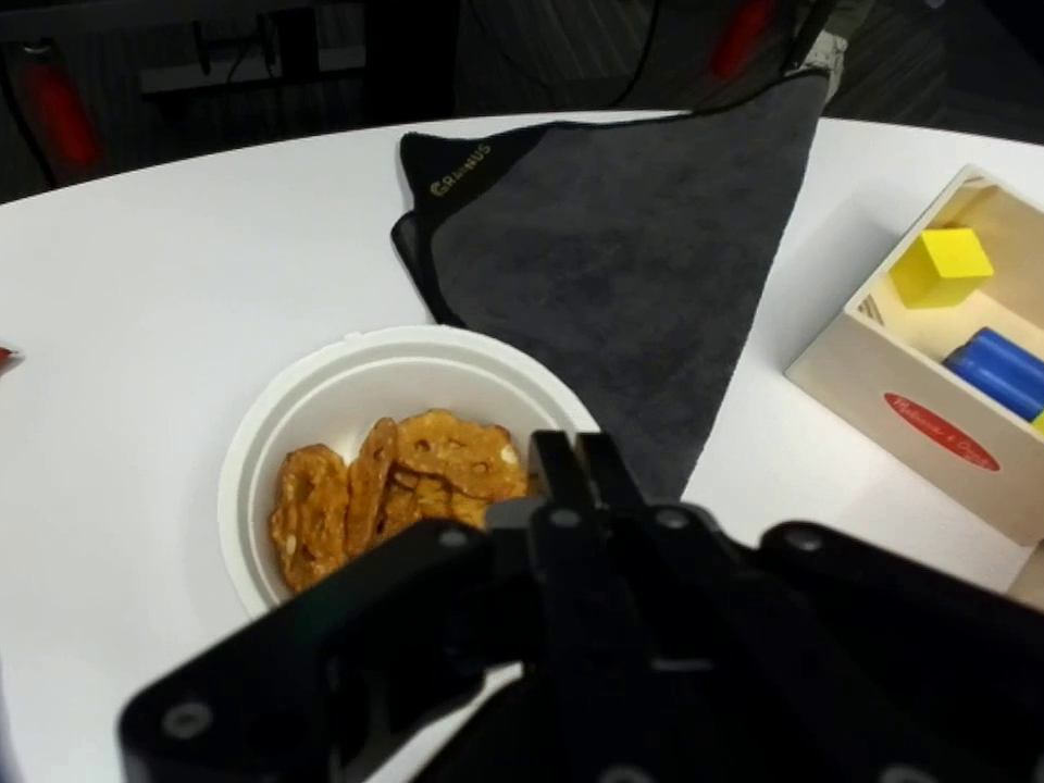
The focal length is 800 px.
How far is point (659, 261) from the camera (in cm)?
42.6
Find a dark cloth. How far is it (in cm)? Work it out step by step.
Position in the image: (611, 238)
Opposite edges: (401, 163), (762, 291)
Span in pixels = √((762 - 401)² + (291 - 163)²) = 383 px
True span ≈ 20.9 cm
Distance from the camera = focal length × true span / span in pixels = 800 × 20.9 / 383 = 43.7 cm
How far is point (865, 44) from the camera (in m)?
1.688
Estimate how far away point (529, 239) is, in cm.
43.2
